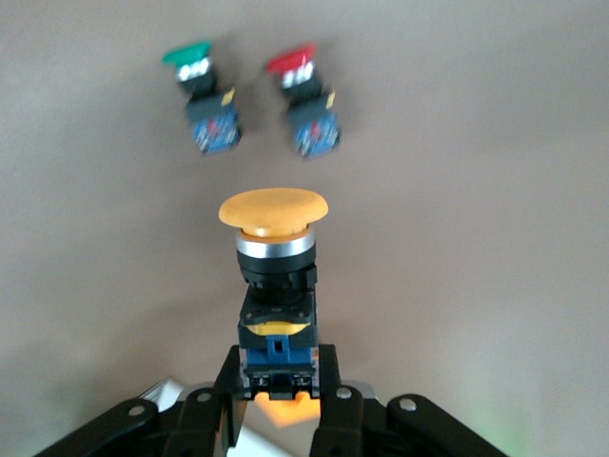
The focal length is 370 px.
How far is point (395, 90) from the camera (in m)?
0.305
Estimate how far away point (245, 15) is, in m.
0.279
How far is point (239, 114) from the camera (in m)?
0.316
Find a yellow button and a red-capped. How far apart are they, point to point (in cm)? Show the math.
Yellow button: pixel (278, 211), depth ~ 13.9 cm
Red-capped: pixel (292, 59), depth ~ 26.9 cm
Gap across the image ~ 11.8 cm
Depth gap = 26.9 - 13.9 = 13.0 cm
Distance = sqrt(gap across the image**2 + depth gap**2) = sqrt(11.8**2 + 13.0**2) = 17.6 cm
